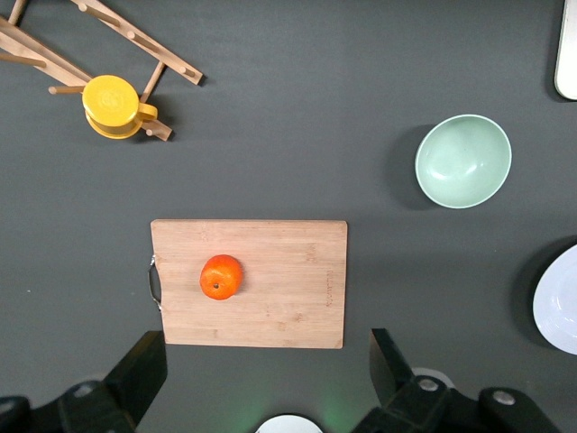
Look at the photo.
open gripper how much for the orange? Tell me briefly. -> The estimated width of the orange is 6.6 centimetres.
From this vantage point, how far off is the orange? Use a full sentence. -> The orange has a depth from the camera of 55.1 centimetres.
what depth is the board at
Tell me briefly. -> Measured from the camera, the board is 61.8 centimetres away.
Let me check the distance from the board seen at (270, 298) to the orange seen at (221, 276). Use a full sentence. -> The real-world distance between the board and the orange is approximately 11.1 centimetres.
